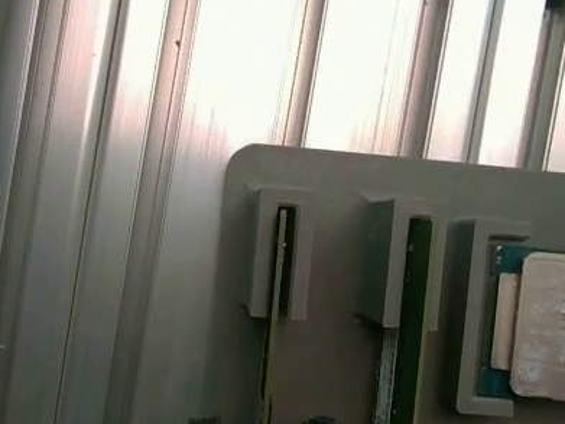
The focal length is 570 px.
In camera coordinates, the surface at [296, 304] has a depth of 15.2 centimetres.
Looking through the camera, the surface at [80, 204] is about 17.4 centimetres away.
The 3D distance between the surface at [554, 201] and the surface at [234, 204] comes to 10.1 centimetres.
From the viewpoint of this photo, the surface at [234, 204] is 17.6 centimetres away.
